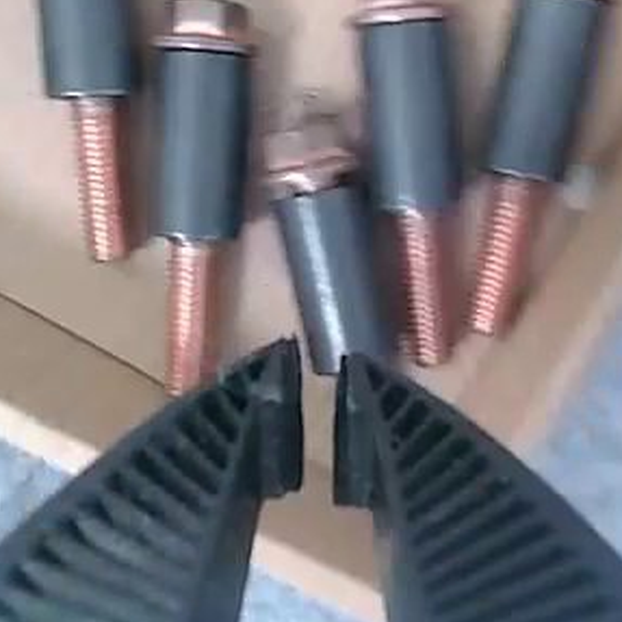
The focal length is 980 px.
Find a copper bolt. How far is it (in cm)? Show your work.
Location: (514, 196)
Edge pixels: (494, 334), (520, 178)
Span in the image = √((520 − 494)² + (334 − 178)²) = 158 px
Physical span ≈ 3.2 cm
Distance from the camera = focal length × physical span ÷ span in the image = 980 × 3.2 ÷ 158 = 19.8 cm
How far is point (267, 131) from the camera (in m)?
0.20
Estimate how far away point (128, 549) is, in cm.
9.2
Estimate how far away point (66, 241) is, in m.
0.21
